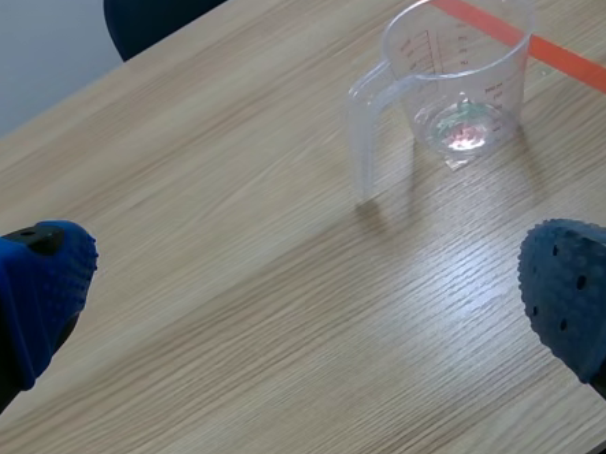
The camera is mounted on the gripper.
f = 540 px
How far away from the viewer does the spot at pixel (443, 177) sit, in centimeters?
38.3 cm.
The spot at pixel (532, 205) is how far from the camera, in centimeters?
34.7 cm.
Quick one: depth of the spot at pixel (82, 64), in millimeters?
726 mm.
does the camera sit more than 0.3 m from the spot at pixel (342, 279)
Yes.
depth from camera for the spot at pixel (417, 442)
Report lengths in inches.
11.1 in.
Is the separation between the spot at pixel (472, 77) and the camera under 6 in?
No.
